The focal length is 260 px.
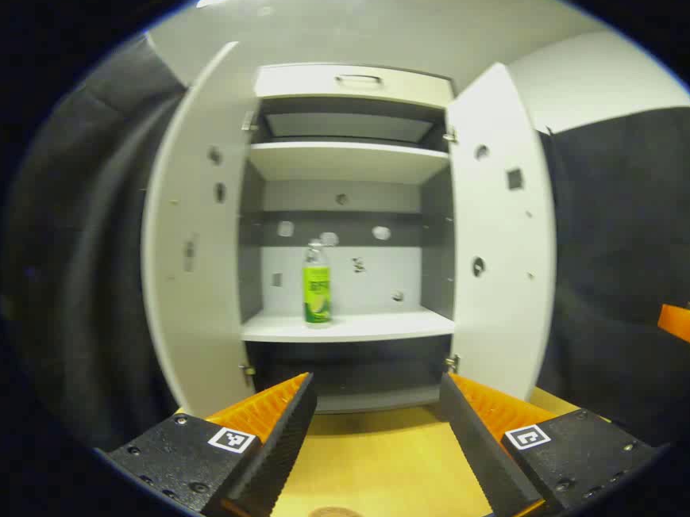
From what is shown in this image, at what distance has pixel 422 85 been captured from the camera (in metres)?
0.487

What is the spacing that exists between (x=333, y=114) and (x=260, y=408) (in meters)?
0.674

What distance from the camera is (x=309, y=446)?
440 millimetres

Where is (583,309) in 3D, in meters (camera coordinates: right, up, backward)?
(0.877, -0.212, -0.613)

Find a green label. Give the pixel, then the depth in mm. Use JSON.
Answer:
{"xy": [317, 286], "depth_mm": 528}

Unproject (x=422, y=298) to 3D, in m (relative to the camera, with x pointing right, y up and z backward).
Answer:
(0.224, -0.134, -0.710)

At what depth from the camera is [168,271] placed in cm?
23.7

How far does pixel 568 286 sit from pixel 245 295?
102.8 centimetres

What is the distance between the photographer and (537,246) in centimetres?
26.8

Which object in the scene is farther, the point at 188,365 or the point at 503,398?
the point at 188,365

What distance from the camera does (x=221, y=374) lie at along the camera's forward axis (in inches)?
13.73

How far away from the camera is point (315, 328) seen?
1.747 feet

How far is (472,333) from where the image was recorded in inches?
15.98

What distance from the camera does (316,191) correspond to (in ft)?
2.407

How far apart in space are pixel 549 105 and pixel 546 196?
54.8cm

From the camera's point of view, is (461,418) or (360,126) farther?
(360,126)

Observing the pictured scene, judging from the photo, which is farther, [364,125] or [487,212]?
[364,125]

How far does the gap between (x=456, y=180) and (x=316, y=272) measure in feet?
1.258
